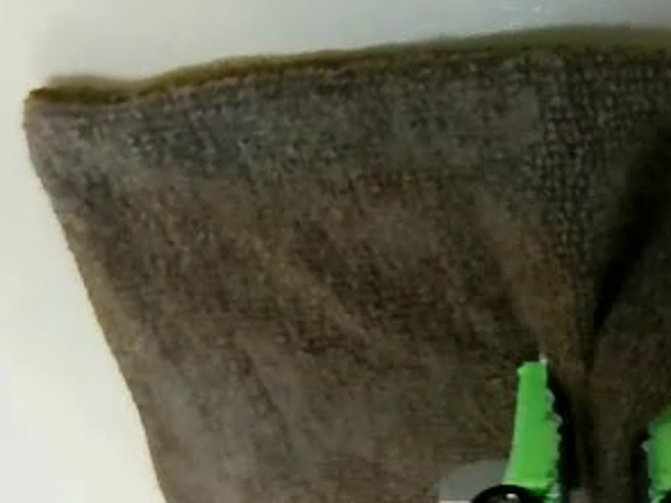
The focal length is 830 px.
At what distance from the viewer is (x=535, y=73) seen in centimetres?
12.3

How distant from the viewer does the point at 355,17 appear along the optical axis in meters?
0.134

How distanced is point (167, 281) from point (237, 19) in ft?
0.188

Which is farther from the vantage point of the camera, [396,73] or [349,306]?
[349,306]

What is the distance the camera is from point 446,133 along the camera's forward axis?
0.437ft

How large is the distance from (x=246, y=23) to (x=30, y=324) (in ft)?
0.325

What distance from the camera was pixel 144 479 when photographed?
209mm

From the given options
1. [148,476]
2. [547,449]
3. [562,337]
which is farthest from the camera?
[148,476]

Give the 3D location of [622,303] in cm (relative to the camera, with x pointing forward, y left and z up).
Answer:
(13.5, -4.8, -0.9)

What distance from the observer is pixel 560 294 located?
0.455 ft

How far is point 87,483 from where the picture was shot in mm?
219

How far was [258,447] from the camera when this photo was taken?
18.4 cm

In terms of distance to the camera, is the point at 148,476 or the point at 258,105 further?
the point at 148,476

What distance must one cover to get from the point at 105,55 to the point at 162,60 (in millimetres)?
13

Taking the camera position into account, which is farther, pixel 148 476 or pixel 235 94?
pixel 148 476

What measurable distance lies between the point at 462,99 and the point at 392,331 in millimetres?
49

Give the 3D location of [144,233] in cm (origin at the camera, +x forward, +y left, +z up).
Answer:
(16.6, 3.9, 0.3)

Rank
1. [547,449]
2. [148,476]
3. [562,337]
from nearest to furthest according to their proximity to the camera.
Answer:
[547,449] → [562,337] → [148,476]

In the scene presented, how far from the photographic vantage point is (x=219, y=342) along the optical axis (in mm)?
173

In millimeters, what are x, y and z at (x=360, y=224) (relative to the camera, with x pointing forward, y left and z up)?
(148, -4, 5)

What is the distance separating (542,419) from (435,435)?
0.040m

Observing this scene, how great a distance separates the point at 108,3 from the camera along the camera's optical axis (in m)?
0.148
